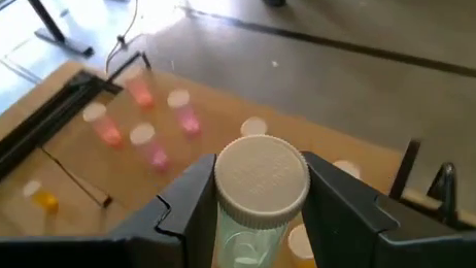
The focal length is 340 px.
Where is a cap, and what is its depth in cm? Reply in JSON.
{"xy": [94, 111], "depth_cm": 41.2}
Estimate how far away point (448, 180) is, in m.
0.435
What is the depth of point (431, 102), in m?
1.581
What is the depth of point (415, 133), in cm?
148.2
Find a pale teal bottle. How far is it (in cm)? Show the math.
Pixel: (261, 168)
Edge pixels: (220, 210), (300, 208)
Size in pixels = √((300 − 220)² + (210 − 208)²) = 80 px
Physical size ≈ 2.1 cm
Depth = focal length × physical size / size in pixels = 340 × 2.1 / 80 = 8.9 cm
